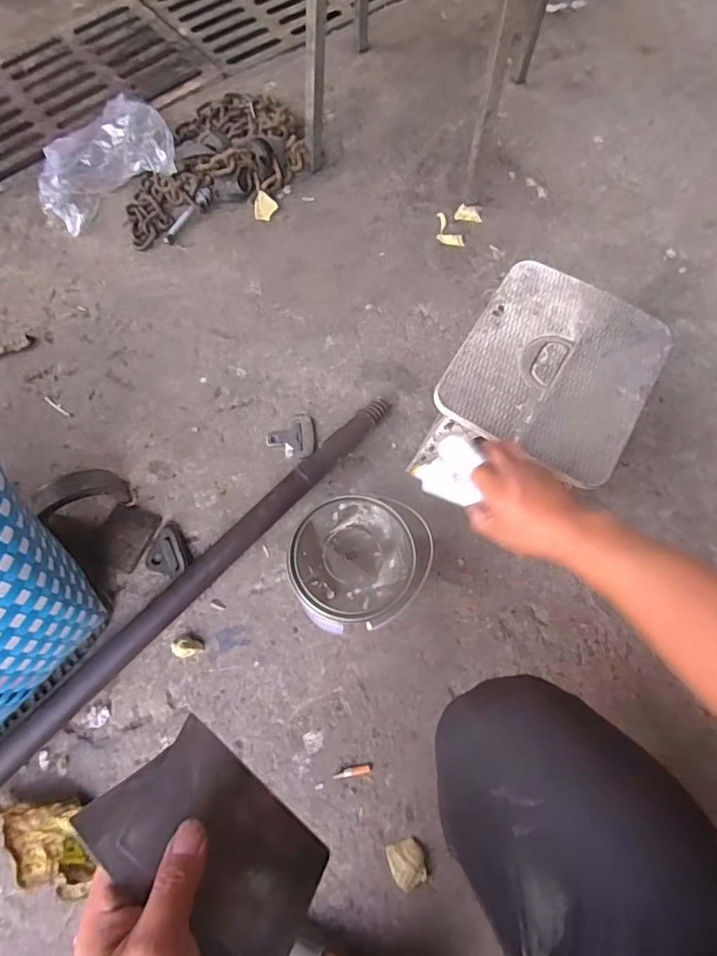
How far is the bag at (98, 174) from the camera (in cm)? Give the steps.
Endpoints: (40, 204), (165, 121)
Physical size ~ 30.3 cm
Apparent size = sqrt((165 - 40)**2 + (204 - 121)**2) = 150 px
Focal length ~ 510 px
Depth = focal length * physical size / apparent size = 510 * 30.3 / 150 = 103.0 cm
